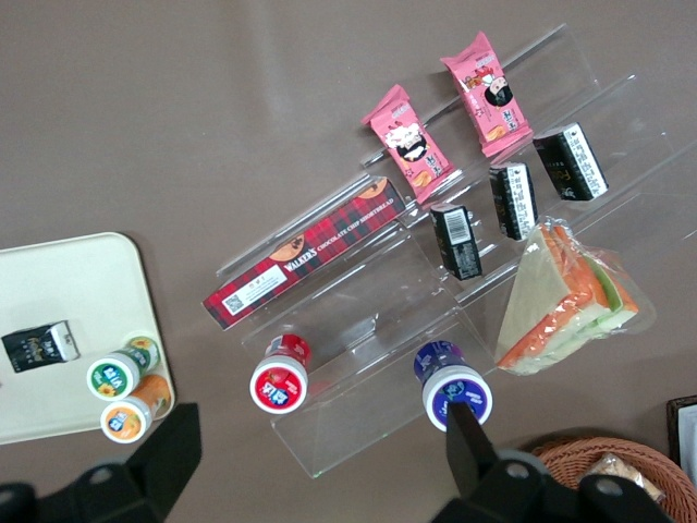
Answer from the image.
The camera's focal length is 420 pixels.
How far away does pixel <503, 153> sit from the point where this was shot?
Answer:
48.8cm
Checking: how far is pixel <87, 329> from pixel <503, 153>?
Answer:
58.5cm
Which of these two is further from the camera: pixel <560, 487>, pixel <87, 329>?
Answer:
Pixel <87, 329>
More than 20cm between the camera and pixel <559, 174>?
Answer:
Yes
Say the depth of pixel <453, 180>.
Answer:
53.6cm
